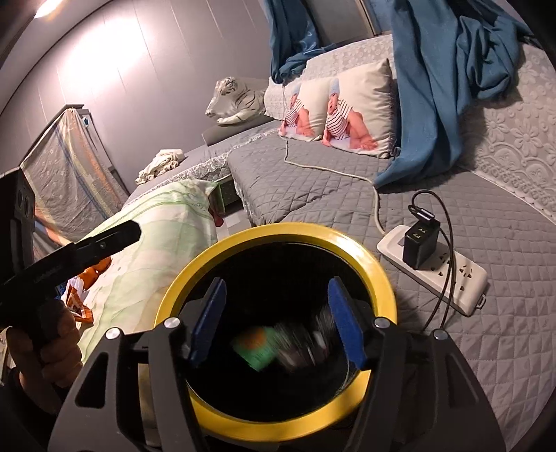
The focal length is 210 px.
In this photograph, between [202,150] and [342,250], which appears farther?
[202,150]

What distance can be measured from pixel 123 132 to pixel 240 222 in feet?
5.876

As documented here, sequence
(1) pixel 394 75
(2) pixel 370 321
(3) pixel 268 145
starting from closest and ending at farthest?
(2) pixel 370 321
(1) pixel 394 75
(3) pixel 268 145

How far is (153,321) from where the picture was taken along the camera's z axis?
22.3 cm

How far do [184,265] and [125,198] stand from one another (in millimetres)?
2056

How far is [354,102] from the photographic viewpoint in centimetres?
67.2

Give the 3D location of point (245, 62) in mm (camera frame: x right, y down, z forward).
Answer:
(-360, -1805, 1839)

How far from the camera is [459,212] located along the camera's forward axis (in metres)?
0.348

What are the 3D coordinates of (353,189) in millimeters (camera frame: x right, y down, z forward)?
(200, -96, 535)

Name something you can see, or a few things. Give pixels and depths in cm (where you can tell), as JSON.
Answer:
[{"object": "white power strip", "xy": [455, 274], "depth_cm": 22.0}, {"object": "bin", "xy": [381, 274], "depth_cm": 19.6}, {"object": "black charger", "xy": [418, 243], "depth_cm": 23.3}, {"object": "green wrapper", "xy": [258, 347]}]

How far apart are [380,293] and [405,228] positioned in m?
0.203

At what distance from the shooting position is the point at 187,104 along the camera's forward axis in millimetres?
1878

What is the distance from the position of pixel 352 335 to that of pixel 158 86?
2567 millimetres

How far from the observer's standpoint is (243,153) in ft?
3.740

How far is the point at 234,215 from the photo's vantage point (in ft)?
5.201

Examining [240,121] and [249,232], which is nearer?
[249,232]

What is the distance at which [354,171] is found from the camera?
2.030 ft

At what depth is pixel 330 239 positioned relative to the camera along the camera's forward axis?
262mm
